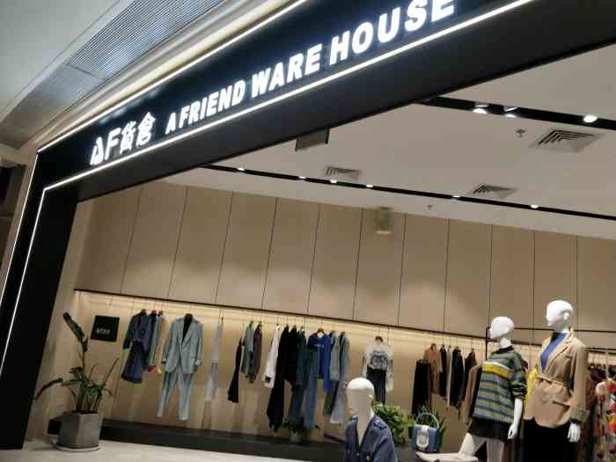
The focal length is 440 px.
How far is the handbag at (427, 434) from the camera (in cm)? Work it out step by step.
Opposite edges: (426, 411), (426, 452)
True span ~ 37.9 cm
Span in pixels = 452 - 411 = 41 px
Distance = focal length * true span / span in pixels = 440 * 37.9 / 41 = 406.7 cm
